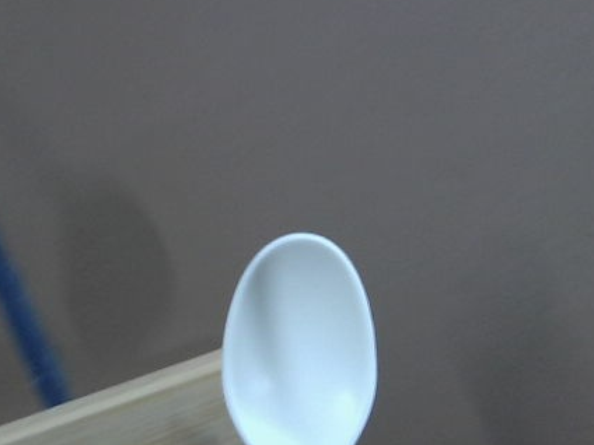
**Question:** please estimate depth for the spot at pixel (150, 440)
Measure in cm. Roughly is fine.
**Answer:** About 19 centimeters

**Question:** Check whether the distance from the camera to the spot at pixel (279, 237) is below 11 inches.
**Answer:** Yep

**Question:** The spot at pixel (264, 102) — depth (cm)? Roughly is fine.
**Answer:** About 21 centimeters

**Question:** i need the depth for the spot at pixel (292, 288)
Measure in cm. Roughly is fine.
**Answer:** About 15 centimeters

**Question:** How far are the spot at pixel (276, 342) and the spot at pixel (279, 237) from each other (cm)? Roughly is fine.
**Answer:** About 7 centimeters

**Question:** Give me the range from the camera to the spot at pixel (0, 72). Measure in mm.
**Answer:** About 195 millimeters

